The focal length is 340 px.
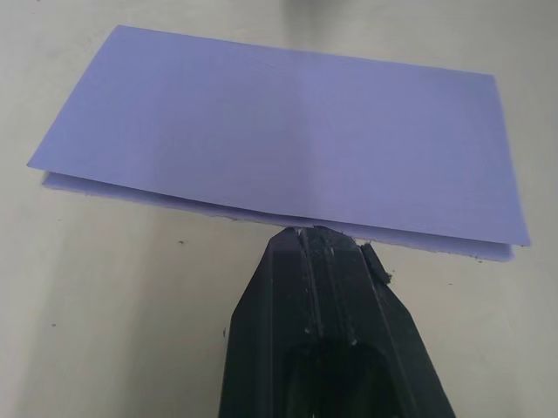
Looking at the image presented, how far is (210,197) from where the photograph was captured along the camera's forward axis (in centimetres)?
10.2

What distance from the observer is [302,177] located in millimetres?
105

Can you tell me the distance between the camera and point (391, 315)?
6.1cm

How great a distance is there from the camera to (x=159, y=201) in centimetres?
10.6

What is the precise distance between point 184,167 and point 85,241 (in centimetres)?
3.6

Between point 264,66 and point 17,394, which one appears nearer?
point 17,394

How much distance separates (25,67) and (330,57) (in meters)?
0.123

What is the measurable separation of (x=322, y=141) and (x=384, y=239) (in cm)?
3.7

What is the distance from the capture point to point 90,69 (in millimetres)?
129

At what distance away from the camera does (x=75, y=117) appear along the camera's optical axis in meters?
0.117

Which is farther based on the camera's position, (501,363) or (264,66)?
(264,66)

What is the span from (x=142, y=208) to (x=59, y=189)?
1.13 inches

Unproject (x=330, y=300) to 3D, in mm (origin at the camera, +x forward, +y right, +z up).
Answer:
(61, 9, -16)

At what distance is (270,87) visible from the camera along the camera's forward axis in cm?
12.5

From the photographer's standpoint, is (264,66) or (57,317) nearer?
(57,317)

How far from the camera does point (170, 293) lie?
0.094 metres

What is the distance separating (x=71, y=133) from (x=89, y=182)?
20 mm

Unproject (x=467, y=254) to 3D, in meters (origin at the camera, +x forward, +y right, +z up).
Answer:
(0.099, 0.055, -0.013)

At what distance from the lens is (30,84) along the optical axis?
0.131 metres

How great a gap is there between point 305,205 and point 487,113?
76 mm

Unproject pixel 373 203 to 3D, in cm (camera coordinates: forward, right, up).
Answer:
(10.1, 2.8, 0.1)
